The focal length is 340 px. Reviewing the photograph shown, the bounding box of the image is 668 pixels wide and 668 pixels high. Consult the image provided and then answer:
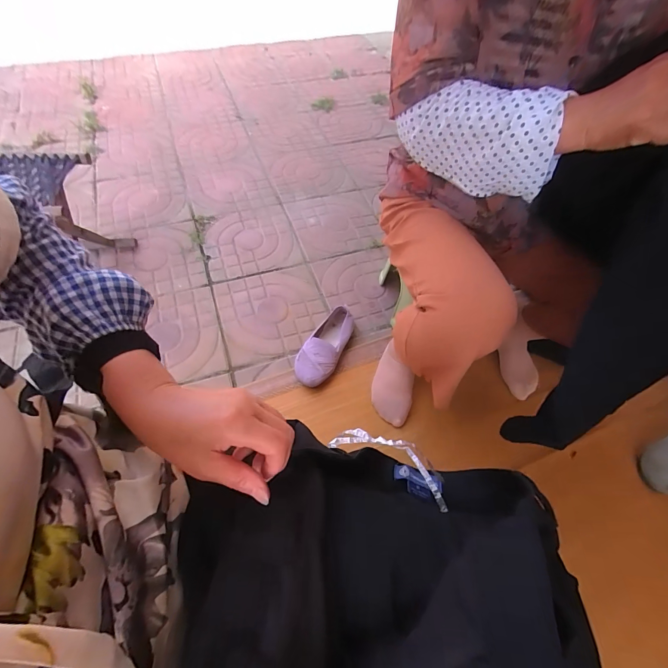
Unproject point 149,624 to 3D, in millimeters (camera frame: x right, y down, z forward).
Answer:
(-133, 209, 238)

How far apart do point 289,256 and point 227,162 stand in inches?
24.46

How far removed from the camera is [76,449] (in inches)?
9.57

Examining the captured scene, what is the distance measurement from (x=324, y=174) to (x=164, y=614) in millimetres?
1445

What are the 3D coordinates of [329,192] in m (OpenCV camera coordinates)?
(-0.020, -0.544, 1.343)

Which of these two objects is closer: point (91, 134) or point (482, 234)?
point (482, 234)

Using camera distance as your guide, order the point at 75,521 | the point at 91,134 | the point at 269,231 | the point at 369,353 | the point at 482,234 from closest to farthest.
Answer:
the point at 75,521 → the point at 482,234 → the point at 369,353 → the point at 269,231 → the point at 91,134

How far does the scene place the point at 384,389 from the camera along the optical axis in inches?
34.12

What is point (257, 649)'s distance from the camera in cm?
22.6

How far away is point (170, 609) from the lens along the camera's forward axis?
0.257 metres

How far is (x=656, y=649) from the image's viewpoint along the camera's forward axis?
25.44 inches

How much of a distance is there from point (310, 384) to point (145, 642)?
610 mm

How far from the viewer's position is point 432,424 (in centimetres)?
79.6

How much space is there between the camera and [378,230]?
1.209 meters

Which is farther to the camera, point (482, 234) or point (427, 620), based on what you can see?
point (482, 234)

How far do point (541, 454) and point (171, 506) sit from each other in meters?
0.823

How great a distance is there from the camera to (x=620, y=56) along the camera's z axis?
508 millimetres

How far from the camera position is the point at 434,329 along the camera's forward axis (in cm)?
55.8

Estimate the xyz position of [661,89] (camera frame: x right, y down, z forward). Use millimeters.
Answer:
(343, -256, 379)

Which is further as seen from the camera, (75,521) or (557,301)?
(557,301)

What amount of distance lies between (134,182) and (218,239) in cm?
45.5

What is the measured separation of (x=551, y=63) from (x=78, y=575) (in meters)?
0.769

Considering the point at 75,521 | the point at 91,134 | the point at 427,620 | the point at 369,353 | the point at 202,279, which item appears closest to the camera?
the point at 75,521
